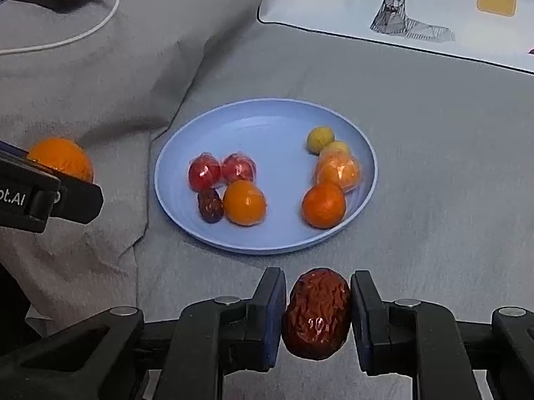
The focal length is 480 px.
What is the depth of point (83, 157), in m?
0.21
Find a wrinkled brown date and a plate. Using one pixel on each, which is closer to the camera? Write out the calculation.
Wrinkled brown date: pixel (317, 313), depth ≈ 11.9 cm
Plate: pixel (260, 126), depth ≈ 48.9 cm
Comparison: 11.9 < 48.9
Closer: wrinkled brown date
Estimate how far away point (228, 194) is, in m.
0.39
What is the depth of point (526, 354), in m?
0.07
